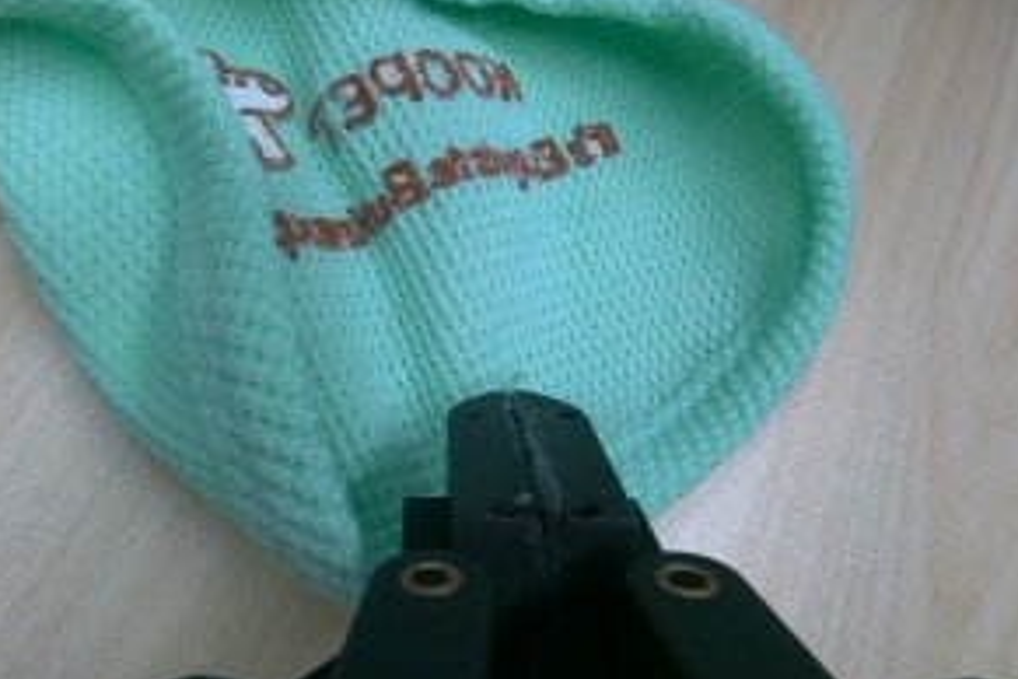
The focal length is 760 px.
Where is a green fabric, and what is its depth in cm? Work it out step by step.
Pixel: (512, 197)
Opposite edges: (43, 294), (837, 294)
Apparent size = 837 - 43 = 794 px
Real size ≈ 11.5 cm
Distance = focal length · real size / apparent size = 760 · 11.5 / 794 = 11.0 cm
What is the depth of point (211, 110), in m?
0.10
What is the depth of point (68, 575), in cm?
10.2
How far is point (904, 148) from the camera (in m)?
0.15
